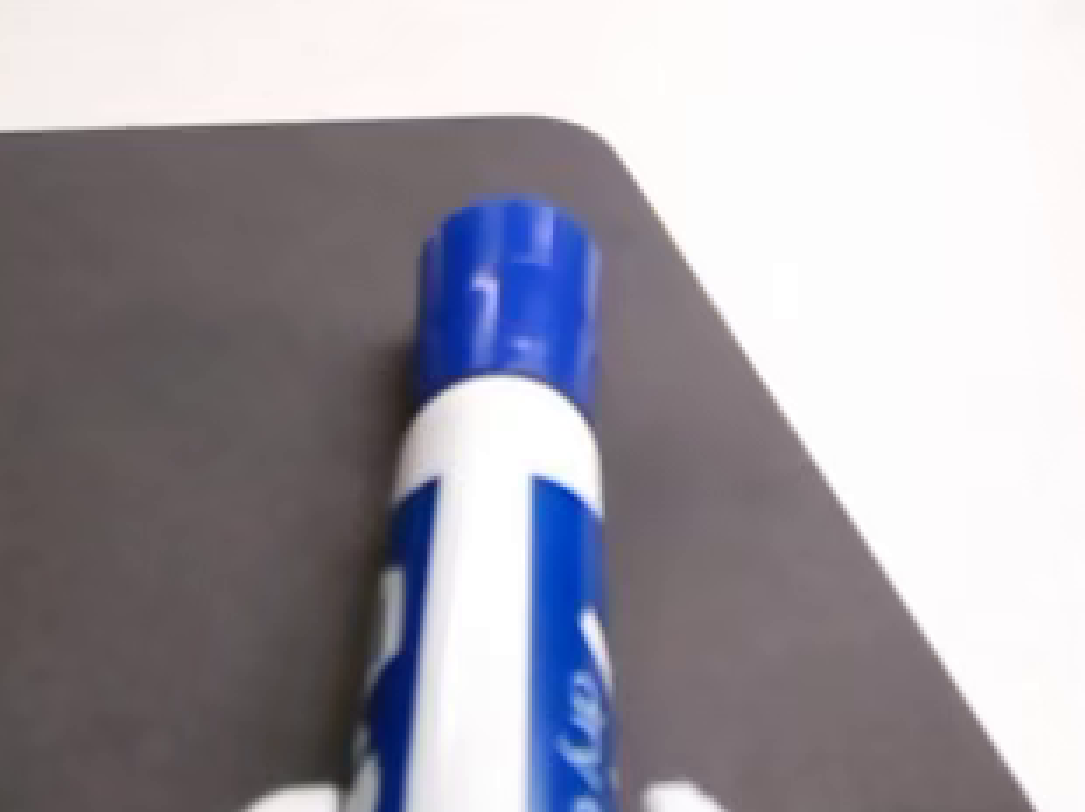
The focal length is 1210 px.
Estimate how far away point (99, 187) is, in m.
0.133
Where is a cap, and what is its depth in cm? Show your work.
Position in the image: (509, 271)
Endpoints: (422, 298), (597, 308)
Apparent size = sqrt((597 - 422)^2 + (308 - 298)^2) = 175 px
True size ≈ 1.6 cm
Depth = focal length * true size / apparent size = 1210 * 1.6 / 175 = 11.1 cm
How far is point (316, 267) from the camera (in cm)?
12.9
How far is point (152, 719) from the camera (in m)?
0.088
